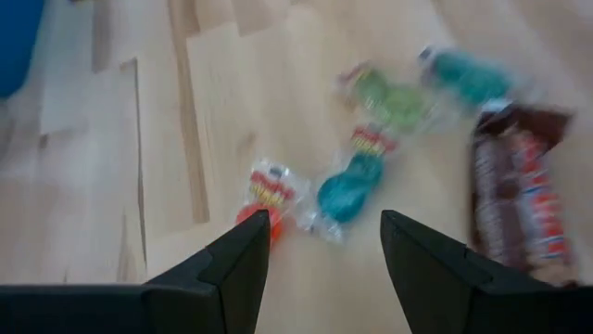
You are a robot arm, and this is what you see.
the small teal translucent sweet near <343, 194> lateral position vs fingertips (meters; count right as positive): 0.013
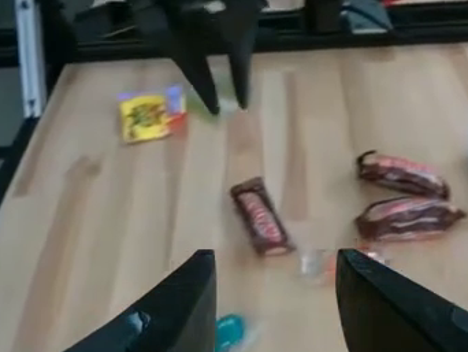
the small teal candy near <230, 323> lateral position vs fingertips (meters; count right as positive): -0.024
